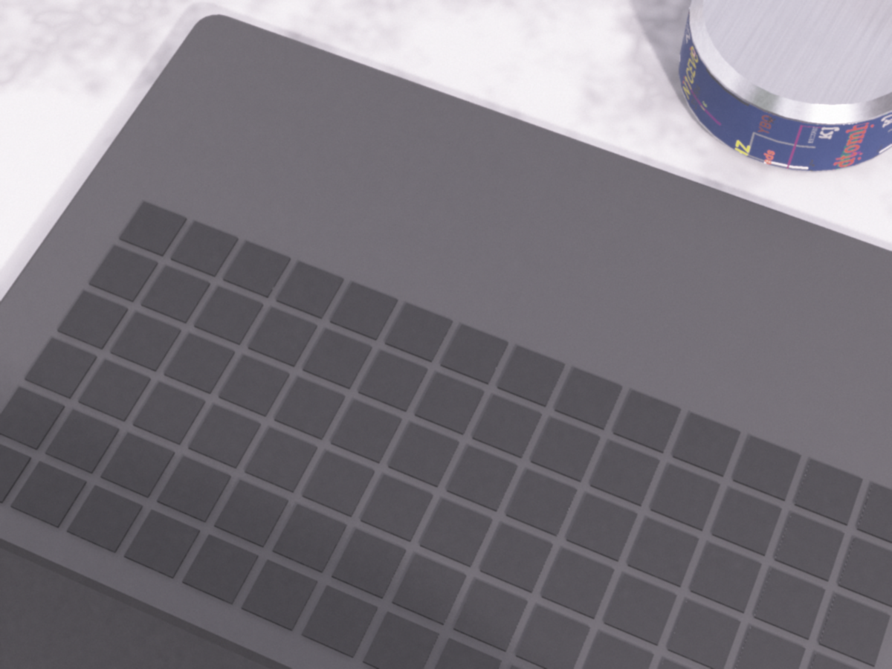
Give an estimate of the distance between the laptop seen at (432, 397) and the spot at (454, 529). Answer: 4.4 centimetres
depth from camera for the spot at (454, 529) Answer: 44.3 centimetres
The laptop seen at (432, 397) is how far from the camera? Answer: 46.5 centimetres
From where this photo was taken, how far away is the spot at (132, 502)? Answer: 44.7 centimetres
